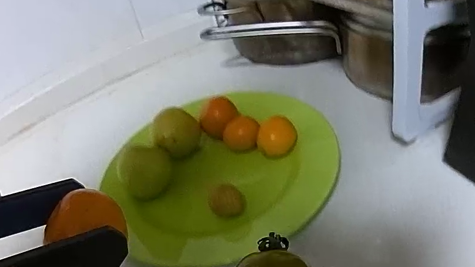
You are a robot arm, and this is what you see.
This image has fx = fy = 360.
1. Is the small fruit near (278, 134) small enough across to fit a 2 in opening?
Yes
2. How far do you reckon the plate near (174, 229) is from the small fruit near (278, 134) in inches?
4.7 in
